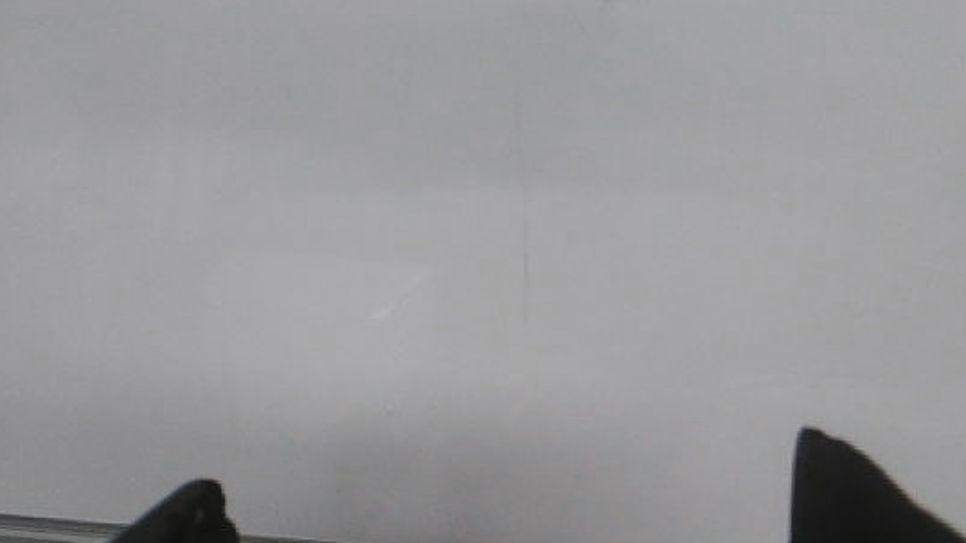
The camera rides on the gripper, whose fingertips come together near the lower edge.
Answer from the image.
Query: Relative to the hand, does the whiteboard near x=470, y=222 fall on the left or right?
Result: It's left for the whiteboard near x=470, y=222.
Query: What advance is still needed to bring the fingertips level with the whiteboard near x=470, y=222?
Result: The whiteboard near x=470, y=222: 19.6 centimeters.
